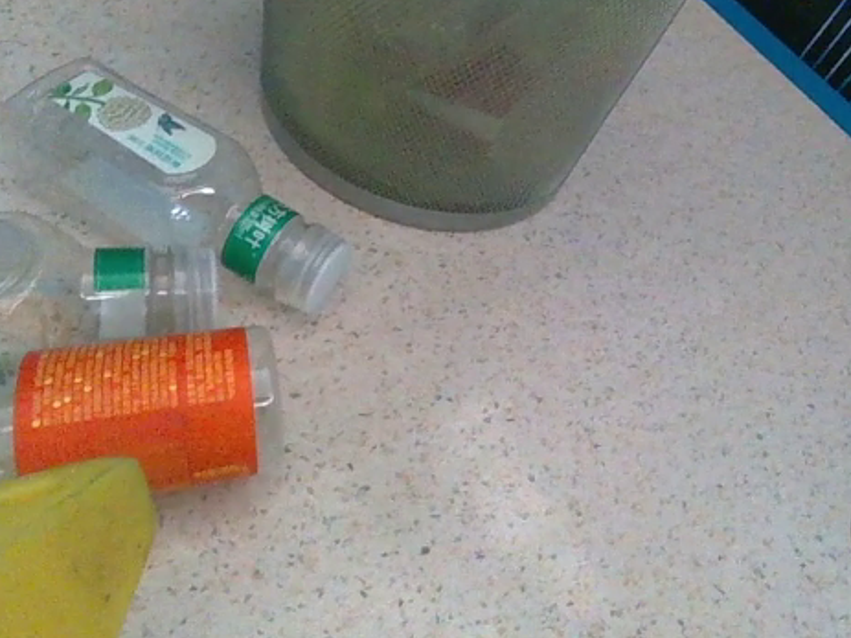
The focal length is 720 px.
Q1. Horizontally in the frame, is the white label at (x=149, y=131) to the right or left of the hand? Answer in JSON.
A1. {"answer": "left"}

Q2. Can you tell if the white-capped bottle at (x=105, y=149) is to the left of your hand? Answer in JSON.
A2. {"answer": true}

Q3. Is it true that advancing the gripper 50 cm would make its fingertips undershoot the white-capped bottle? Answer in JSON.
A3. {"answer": false}

